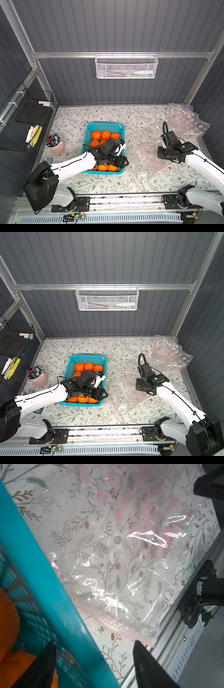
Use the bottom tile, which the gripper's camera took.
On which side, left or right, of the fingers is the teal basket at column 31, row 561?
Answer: It's left for the teal basket at column 31, row 561.
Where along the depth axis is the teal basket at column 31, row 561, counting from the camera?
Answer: 6.9 centimetres or so.
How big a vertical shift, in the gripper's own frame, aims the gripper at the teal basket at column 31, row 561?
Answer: That's 6.3 centimetres up, gripper frame.
